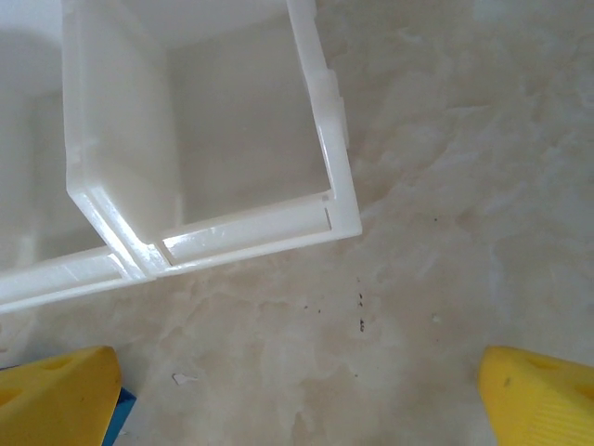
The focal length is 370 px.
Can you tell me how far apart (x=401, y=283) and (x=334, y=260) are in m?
0.04

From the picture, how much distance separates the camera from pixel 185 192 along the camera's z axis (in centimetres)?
24.3

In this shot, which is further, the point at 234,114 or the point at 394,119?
the point at 234,114

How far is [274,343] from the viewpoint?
215mm

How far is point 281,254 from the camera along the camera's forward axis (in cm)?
22.5

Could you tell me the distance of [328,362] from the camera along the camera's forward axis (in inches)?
8.10

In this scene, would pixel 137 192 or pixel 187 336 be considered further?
pixel 187 336

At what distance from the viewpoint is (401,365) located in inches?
7.76

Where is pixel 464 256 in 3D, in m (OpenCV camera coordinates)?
(0.093, 0.017, 0.201)

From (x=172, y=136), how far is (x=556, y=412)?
0.25 meters

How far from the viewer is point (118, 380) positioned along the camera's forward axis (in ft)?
0.31

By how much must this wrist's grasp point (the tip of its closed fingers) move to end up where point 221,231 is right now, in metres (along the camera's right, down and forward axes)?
(-0.040, -0.033, 0.096)

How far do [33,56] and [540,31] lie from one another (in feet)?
1.08

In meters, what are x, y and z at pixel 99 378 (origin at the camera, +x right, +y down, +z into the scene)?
(-0.046, 0.036, 0.085)

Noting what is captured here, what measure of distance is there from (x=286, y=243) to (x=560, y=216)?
0.486 feet

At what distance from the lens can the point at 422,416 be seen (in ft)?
0.62

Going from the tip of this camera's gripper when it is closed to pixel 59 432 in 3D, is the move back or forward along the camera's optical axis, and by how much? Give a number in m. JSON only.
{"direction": "back", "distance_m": 0.022}

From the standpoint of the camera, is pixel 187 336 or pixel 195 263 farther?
pixel 187 336

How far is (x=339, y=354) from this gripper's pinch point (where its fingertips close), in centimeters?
12.0

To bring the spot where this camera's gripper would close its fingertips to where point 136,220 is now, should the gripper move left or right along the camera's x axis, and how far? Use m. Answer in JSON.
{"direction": "left", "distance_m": 0.082}

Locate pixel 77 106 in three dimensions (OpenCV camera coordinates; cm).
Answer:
(-10.9, -6.0, 18.0)

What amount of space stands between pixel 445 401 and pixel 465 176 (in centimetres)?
12.4

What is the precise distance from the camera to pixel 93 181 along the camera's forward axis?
16.9 cm

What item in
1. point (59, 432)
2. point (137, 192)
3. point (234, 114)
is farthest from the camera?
point (234, 114)

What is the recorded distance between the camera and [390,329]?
202 millimetres

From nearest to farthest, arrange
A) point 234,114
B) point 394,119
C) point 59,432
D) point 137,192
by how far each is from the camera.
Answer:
point 59,432 → point 137,192 → point 394,119 → point 234,114

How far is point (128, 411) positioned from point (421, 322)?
18.6 centimetres
